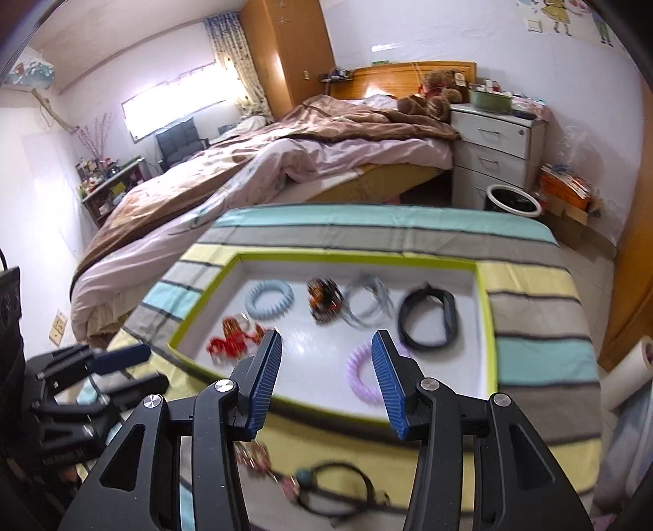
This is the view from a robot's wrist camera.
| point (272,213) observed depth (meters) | 0.426 |
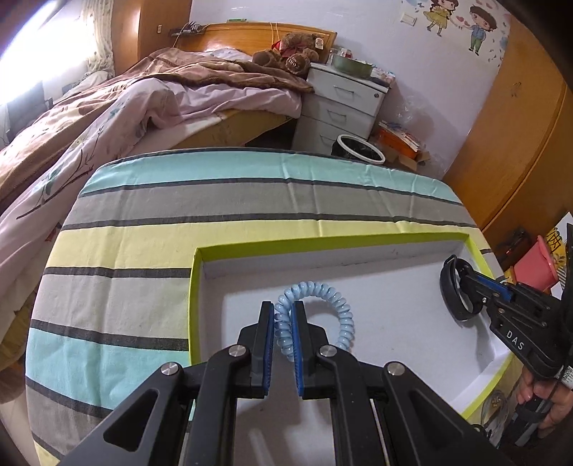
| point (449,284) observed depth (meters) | 0.158 |
